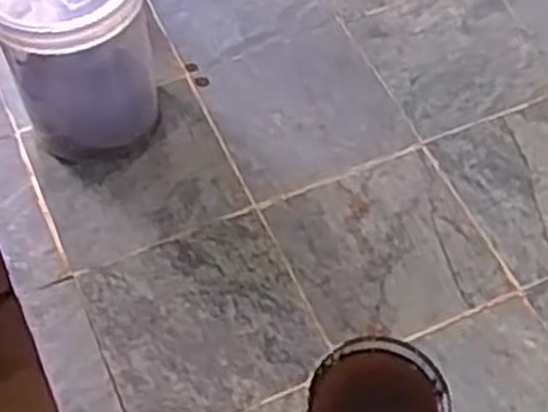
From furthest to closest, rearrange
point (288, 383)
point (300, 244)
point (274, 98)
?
1. point (274, 98)
2. point (300, 244)
3. point (288, 383)

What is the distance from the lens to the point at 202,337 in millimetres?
654

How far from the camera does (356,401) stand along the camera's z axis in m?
0.53

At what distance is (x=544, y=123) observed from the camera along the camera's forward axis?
0.77 m

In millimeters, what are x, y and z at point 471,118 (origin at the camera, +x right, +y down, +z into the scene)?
(168, -74, 772)

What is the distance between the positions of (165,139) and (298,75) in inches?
5.23

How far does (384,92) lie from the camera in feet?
2.58

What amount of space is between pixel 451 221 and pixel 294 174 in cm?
13.0

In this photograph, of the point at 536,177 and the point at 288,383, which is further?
the point at 536,177

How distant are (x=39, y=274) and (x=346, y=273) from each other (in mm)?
231

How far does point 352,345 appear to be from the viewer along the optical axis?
55.2 cm

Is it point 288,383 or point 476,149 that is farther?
point 476,149

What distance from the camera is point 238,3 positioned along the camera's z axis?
2.779 ft

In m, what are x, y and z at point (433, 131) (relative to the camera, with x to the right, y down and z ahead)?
(0.136, -0.063, 0.774)

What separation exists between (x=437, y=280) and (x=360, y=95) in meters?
0.19

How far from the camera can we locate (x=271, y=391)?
62.9 cm

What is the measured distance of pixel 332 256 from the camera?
0.69 m

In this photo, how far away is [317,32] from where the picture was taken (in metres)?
0.83

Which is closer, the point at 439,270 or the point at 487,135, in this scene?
the point at 439,270

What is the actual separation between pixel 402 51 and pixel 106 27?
30.1 centimetres

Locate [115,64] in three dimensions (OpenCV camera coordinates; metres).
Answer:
(-0.127, -0.113, 0.731)

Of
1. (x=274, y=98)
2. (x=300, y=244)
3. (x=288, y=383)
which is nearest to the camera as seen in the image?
(x=288, y=383)

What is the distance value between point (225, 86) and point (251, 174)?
10.4cm
